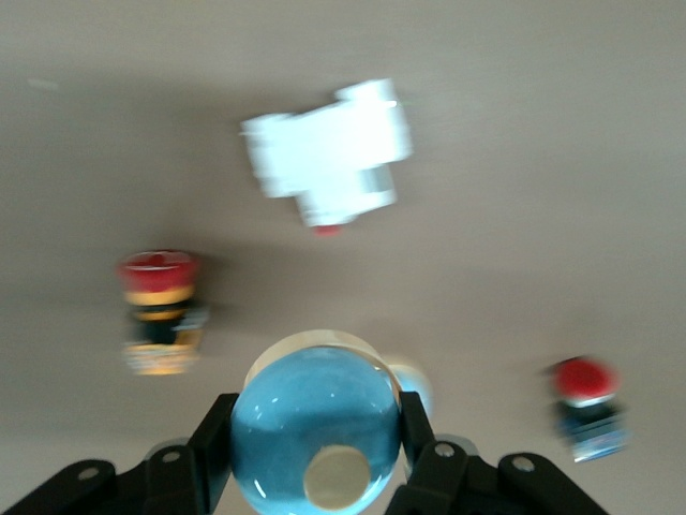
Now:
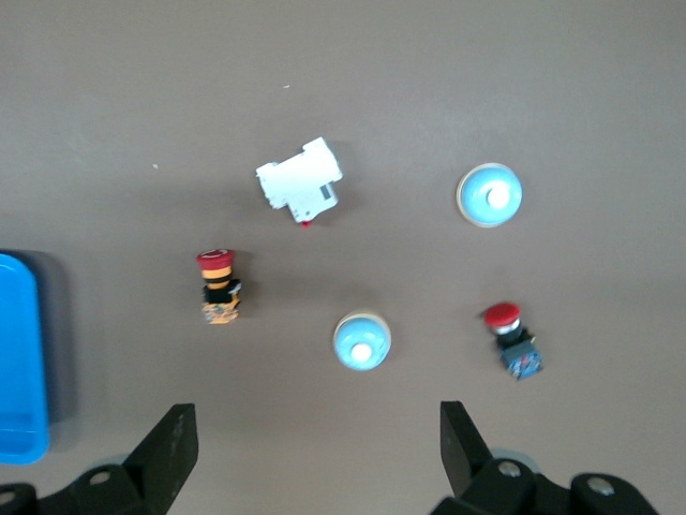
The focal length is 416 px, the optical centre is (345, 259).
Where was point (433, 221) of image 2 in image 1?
[515, 237]
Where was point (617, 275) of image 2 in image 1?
out of view
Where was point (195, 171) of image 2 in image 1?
[129, 105]
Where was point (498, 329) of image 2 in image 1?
[579, 400]
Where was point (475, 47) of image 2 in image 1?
out of view
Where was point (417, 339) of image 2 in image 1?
[457, 398]
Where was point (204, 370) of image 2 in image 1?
[128, 429]
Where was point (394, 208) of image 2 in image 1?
[463, 212]
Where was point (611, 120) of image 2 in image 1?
out of view
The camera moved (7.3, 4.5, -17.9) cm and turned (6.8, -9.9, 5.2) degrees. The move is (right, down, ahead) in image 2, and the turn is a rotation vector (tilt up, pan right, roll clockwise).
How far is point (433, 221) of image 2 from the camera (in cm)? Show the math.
In image 1: (515, 237)
Lens distortion: small
Without the rotation = (515, 237) rotated by (-6.8, 9.9, -5.2) degrees = (605, 267)
Disparity in x = 605 - 433 = 172 px
Pixels from centre = 605 - 345 = 260 px
Depth = (focal length × move right - pixels from centre × move ahead) / disparity = (416 × 7.3 - 260 × (-17.9)) / 172 = (3036.8 - (-4654)) / 172 = 7690.8 / 172 = 44.7 cm
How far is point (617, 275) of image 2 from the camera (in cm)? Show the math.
In image 1: out of view, so can't triangulate
Estimated depth ≈ 44.5 cm
